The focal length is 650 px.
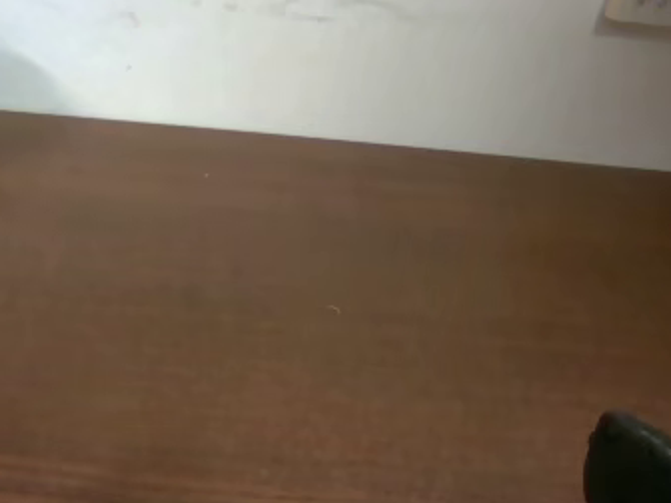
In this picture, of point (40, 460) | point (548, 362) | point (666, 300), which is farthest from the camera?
point (666, 300)

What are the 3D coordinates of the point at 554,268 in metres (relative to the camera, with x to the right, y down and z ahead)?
(0.155, 0.011, 0.495)

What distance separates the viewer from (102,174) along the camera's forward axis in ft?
1.637

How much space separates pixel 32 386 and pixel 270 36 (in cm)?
38.8

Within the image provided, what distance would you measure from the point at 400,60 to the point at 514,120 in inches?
5.25

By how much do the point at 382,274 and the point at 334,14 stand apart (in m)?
0.265

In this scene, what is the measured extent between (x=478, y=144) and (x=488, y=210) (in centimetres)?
13.5

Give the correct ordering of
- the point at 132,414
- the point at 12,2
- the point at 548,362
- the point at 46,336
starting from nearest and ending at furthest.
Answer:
1. the point at 132,414
2. the point at 46,336
3. the point at 548,362
4. the point at 12,2

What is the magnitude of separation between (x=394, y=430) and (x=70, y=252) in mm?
231

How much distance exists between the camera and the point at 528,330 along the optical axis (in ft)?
1.392

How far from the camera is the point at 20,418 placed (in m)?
0.292

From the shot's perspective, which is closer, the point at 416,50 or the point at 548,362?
the point at 548,362

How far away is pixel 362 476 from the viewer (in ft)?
1.004

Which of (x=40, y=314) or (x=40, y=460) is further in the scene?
(x=40, y=314)

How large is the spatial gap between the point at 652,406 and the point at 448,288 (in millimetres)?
130

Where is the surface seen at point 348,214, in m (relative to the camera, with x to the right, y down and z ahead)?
(0.008, -0.029, 0.510)

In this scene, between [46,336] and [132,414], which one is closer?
[132,414]

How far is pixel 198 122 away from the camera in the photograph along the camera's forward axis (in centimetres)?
61.4

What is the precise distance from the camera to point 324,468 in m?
0.305

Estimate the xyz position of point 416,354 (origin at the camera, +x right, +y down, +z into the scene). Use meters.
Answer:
(0.044, 0.058, 0.385)

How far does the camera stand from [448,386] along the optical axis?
368 mm

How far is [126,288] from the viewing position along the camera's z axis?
0.385 meters

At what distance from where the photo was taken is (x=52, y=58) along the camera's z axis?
561mm
